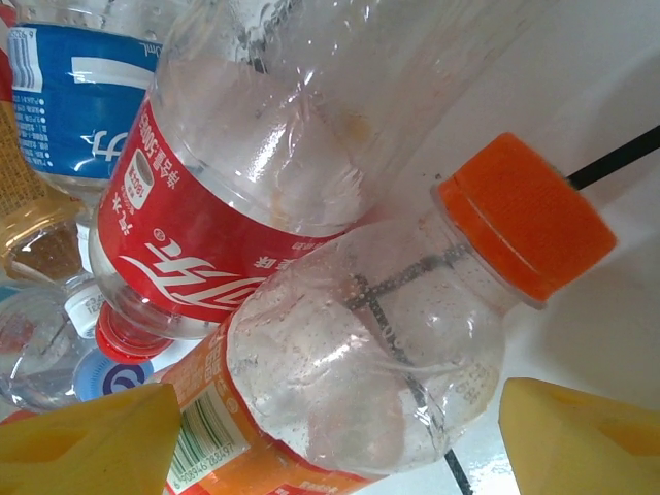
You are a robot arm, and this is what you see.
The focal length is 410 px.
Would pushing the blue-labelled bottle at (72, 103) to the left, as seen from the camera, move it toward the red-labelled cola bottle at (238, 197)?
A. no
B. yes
A
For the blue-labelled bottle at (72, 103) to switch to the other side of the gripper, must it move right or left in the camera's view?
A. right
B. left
A
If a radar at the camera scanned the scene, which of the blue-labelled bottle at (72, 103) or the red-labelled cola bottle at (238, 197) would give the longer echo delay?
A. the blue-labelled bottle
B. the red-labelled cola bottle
A
